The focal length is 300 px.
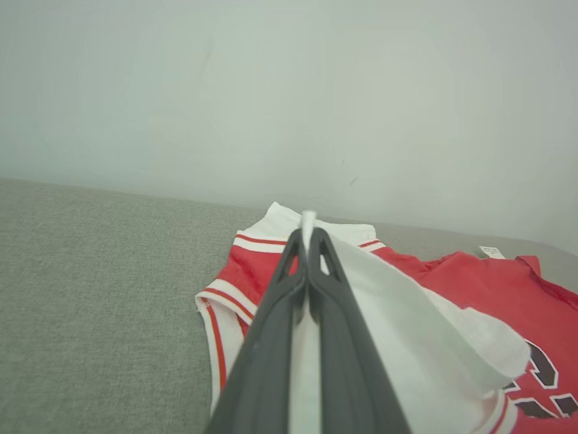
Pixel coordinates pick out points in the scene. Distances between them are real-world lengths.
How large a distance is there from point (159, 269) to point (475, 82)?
0.55 metres

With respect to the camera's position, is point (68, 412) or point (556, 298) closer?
point (68, 412)

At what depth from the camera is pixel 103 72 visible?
0.39 metres

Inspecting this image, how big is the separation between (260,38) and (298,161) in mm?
184

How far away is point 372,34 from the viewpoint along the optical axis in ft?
1.37

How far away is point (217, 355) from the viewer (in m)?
0.18

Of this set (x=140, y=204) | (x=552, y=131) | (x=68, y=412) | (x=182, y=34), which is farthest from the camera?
(x=552, y=131)

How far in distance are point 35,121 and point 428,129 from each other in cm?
60.1

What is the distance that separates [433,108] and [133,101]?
46.5 cm

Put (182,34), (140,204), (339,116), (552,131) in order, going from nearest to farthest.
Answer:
(140,204)
(182,34)
(339,116)
(552,131)

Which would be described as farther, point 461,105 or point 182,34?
point 461,105

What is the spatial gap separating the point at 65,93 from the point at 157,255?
0.31 metres

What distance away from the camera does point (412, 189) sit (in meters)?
0.57

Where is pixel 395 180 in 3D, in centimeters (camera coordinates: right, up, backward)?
(20.3, 6.9, -55.0)

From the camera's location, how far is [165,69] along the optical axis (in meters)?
0.40

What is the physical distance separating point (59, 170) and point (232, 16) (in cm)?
33.1

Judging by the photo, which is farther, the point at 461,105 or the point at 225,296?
the point at 461,105

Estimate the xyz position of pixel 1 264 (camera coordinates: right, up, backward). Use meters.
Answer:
(-0.199, -0.033, -0.201)

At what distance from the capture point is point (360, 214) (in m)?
0.57

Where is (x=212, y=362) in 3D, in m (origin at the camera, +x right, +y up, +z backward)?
(-0.047, -0.089, -0.175)

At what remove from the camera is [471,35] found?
43.7cm

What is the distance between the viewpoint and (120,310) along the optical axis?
0.629 ft

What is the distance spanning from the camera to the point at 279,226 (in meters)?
0.34
